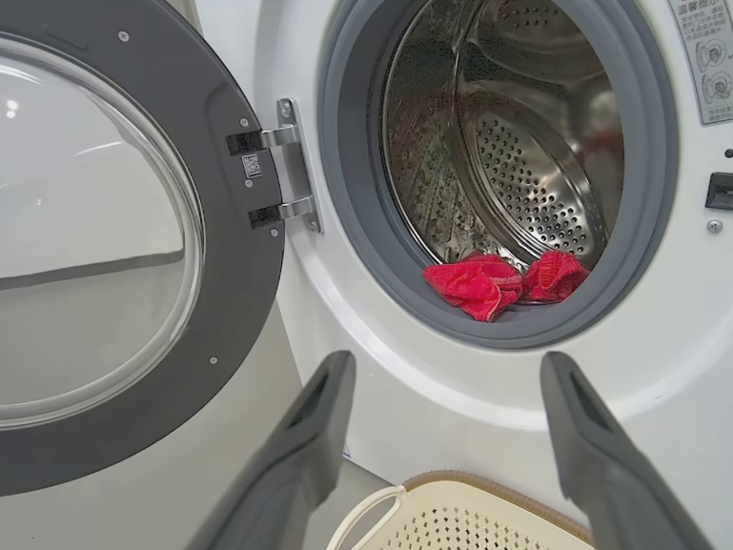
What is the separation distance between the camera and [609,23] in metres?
0.262

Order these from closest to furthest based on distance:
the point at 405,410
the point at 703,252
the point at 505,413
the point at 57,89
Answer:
the point at 703,252
the point at 57,89
the point at 505,413
the point at 405,410

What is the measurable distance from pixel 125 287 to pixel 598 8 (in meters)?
0.423

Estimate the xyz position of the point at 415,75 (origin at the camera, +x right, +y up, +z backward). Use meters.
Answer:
(0.061, 0.247, -0.584)

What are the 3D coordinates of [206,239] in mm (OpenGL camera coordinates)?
(-146, 32, -459)

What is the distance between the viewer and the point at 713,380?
0.916ft

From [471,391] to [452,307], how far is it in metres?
0.089

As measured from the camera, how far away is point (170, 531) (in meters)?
0.680

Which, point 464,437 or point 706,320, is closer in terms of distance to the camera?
point 706,320

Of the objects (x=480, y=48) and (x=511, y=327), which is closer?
(x=511, y=327)

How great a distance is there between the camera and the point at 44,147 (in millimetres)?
378

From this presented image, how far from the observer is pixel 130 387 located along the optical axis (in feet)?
1.472

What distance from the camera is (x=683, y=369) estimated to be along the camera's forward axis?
299mm

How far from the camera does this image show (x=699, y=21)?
231 mm

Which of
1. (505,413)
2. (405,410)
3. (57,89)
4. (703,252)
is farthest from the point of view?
(405,410)

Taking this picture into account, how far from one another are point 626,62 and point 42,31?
0.399 meters

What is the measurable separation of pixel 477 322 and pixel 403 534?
0.783 feet

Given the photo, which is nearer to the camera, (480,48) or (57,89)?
(57,89)

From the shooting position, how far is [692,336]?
0.293 m

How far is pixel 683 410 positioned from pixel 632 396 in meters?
0.042

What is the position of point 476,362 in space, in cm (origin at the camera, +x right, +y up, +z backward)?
(10.9, -8.7, -45.3)

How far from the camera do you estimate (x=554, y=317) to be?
0.369 meters

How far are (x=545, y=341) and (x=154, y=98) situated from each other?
15.05 inches
